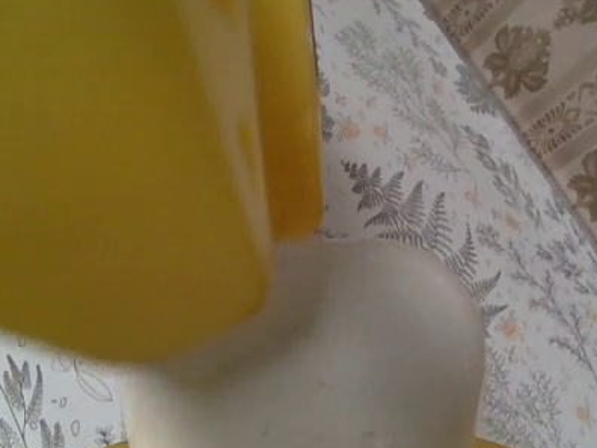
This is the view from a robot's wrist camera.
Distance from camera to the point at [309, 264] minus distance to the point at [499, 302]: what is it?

-36.4 cm.

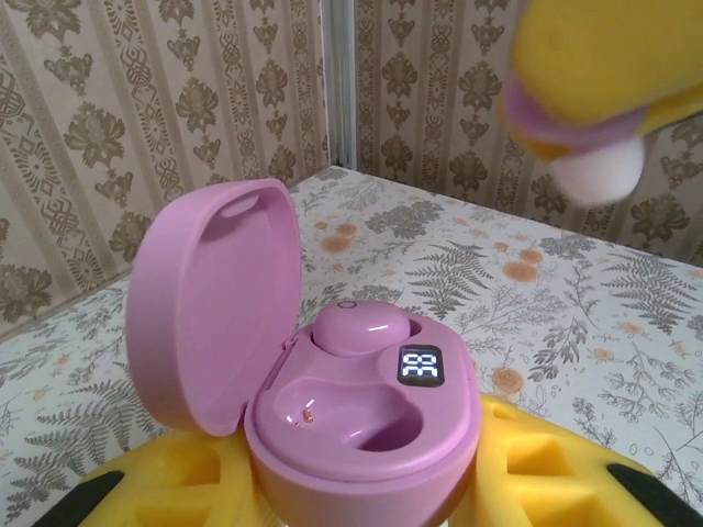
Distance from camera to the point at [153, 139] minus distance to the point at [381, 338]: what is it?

45.5 cm.

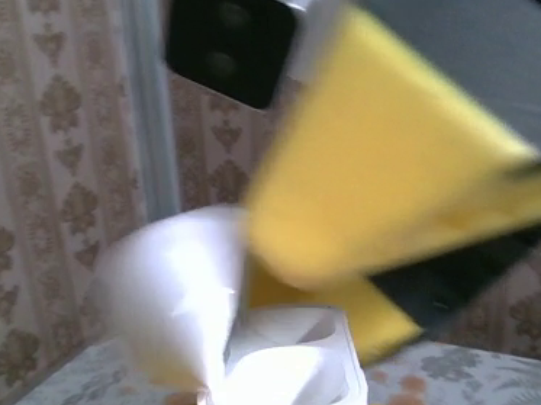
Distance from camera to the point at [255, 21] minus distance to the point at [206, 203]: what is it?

-68.6 cm.

